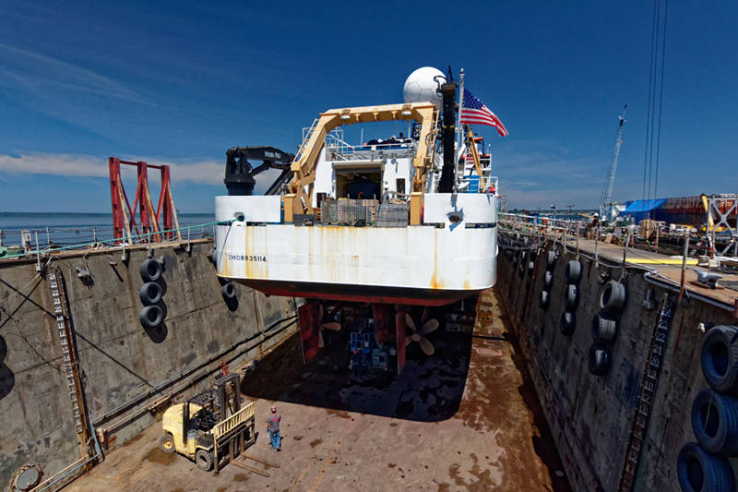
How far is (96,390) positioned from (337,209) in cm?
909

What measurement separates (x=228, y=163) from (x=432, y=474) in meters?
14.3

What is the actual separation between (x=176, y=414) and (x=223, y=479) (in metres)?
2.39

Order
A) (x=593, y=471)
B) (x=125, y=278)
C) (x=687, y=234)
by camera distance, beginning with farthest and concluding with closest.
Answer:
(x=125, y=278) > (x=593, y=471) > (x=687, y=234)

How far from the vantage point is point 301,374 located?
1448 cm

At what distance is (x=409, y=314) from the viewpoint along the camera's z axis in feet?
49.0

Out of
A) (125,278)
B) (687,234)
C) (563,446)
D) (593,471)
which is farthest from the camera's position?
(125,278)

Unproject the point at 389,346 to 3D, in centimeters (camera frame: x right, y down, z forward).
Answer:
(90, 437, 1425)

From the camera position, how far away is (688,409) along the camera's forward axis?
5.20 m

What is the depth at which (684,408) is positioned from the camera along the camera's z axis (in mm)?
5289

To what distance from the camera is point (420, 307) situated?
53.3ft

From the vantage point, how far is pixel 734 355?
14.2 ft

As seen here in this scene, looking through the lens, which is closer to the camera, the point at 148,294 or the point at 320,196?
the point at 148,294

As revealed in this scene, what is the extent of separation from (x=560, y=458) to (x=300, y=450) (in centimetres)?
755

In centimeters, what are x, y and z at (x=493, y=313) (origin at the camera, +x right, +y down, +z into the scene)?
(922, 497, 2416)

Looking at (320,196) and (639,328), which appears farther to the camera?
(320,196)

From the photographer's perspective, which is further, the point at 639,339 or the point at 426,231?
the point at 426,231

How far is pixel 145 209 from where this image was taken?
1955 centimetres

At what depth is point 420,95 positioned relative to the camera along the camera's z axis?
968 inches

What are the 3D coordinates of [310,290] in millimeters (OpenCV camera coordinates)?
(-1951, 1475, 10914)

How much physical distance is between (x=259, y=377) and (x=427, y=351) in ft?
24.6

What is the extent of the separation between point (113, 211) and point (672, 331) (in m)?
22.9

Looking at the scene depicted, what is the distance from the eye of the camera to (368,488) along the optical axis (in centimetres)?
846
